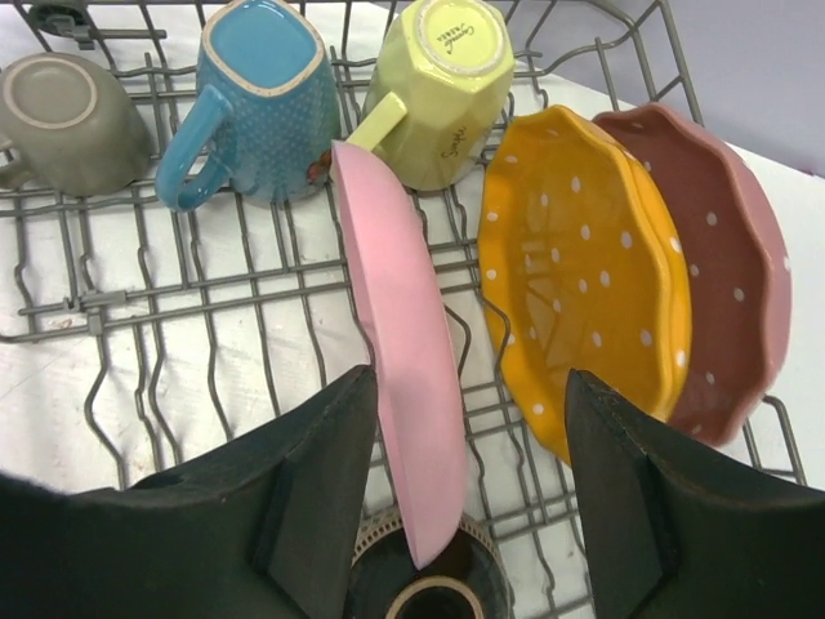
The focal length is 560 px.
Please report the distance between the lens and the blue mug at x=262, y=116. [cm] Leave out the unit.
27.5

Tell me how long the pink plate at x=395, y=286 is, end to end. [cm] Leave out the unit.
15.5

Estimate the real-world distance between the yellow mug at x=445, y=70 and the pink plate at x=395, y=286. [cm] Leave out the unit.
15.1

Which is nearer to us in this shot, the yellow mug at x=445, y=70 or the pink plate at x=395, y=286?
pink plate

